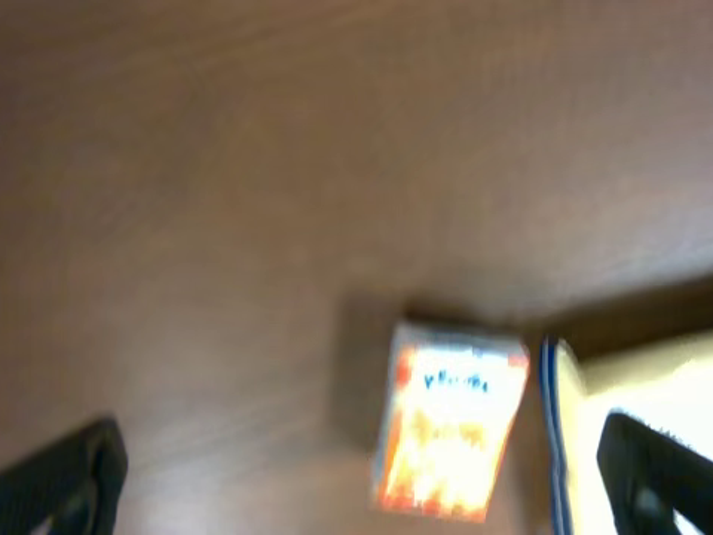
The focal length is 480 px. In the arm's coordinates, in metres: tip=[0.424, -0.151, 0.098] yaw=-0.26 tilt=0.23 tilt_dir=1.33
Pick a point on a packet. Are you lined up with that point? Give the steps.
Packet: at (458, 373)
Spot straight below the gripper: (364, 286)
Offset right in the image ≈ 0.036 m
Offset up in the image ≈ -0.027 m
Image right, in the arm's axes = (cos(yaw), sin(yaw)) = (cos(-0.26), sin(-0.26)) = (0.966, -0.257)
Image up, in the arm's axes = (-sin(yaw), cos(yaw)) = (0.257, 0.966)
Move = offset right * image right + offset up * image up = 0.036 * (0.966, -0.257) + (-0.027) * (0.257, 0.966) = (0.028, -0.035) m
New position = tip + move = (0.424, -0.151) + (0.028, -0.035) = (0.452, -0.186) m
Distance to move = sqrt(0.028^2 + (-0.035)^2) = 0.045 m
Lined up (within 0.02 m)? 0.045 >= 0.02, so no
